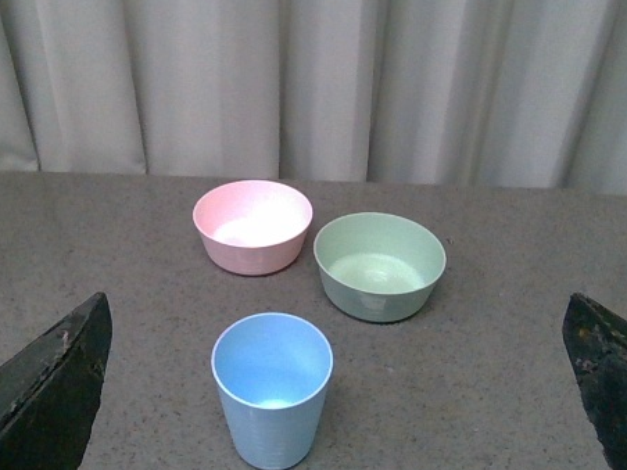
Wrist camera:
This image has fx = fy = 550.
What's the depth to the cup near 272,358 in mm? 395 millimeters
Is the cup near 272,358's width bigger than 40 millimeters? yes
